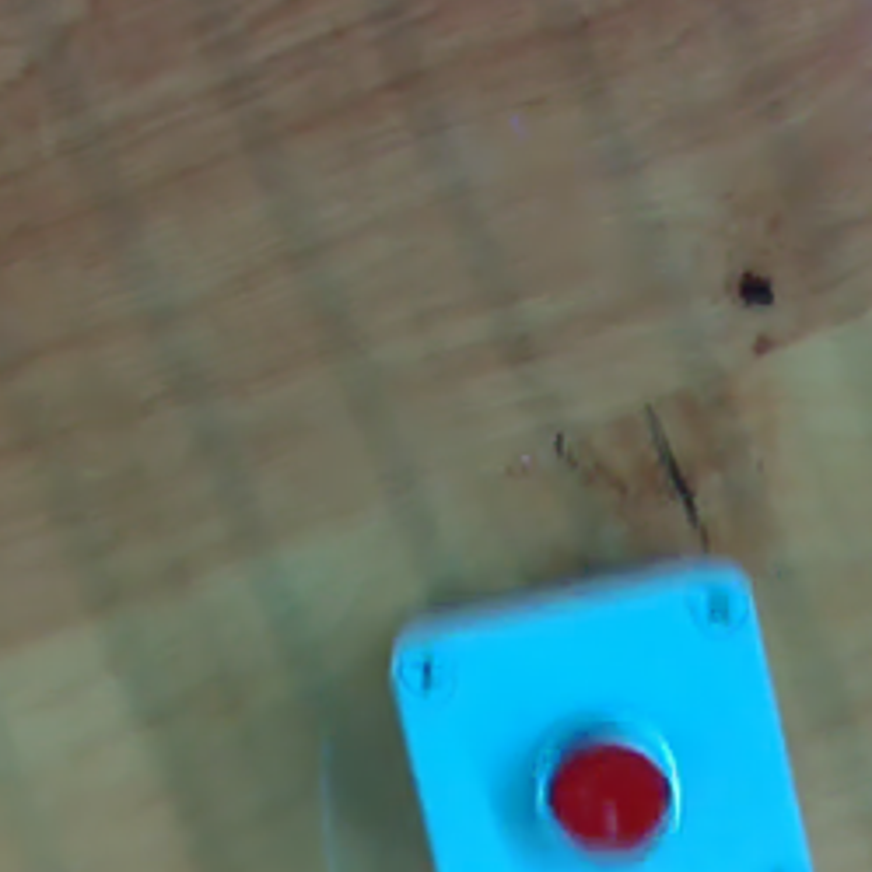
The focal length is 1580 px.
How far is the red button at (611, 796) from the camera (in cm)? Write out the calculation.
Actual size ~ 2.4 cm
Edges: (548, 796), (670, 796)
Apparent size = 670 - 548 = 122 px
Distance from the camera = focal length * actual size / apparent size = 1580 * 2.4 / 122 = 31.1 cm
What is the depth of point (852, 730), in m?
0.404
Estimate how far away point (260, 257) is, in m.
0.393
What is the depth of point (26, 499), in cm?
39.4
